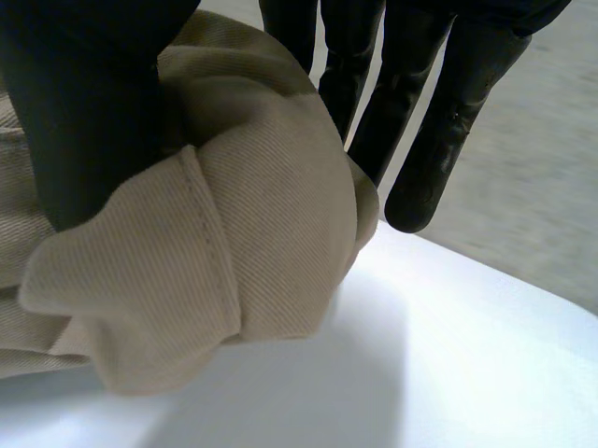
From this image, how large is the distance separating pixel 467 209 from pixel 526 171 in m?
0.077

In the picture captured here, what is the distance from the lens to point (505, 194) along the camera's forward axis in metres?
0.439

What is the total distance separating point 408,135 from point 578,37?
0.636 ft

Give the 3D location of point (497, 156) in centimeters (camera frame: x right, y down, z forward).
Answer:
(23.8, -7.6, 43.2)

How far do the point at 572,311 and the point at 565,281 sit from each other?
45 millimetres

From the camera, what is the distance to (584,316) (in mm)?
403

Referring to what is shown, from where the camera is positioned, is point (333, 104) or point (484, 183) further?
point (484, 183)

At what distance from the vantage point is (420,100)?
1.446 feet

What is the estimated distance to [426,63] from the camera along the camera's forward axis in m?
0.128

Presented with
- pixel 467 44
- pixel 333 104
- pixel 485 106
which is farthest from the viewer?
pixel 485 106

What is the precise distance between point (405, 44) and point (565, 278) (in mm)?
448

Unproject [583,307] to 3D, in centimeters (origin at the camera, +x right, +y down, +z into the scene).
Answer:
(34.8, 10.5, 44.0)

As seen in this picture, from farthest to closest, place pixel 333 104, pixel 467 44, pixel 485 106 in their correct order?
pixel 485 106
pixel 333 104
pixel 467 44

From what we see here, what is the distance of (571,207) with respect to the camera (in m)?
0.421

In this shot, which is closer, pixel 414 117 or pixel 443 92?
pixel 443 92

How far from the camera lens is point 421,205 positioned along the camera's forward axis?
0.415 ft

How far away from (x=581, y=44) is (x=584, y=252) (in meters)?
0.231

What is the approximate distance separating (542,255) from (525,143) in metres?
0.137

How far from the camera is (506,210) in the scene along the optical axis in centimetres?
44.2

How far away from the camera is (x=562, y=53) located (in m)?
0.391

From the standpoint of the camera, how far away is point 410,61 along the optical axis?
0.127 meters

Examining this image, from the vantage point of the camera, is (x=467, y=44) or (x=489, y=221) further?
(x=489, y=221)

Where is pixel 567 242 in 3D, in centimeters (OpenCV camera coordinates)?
(32.1, 2.5, 43.0)
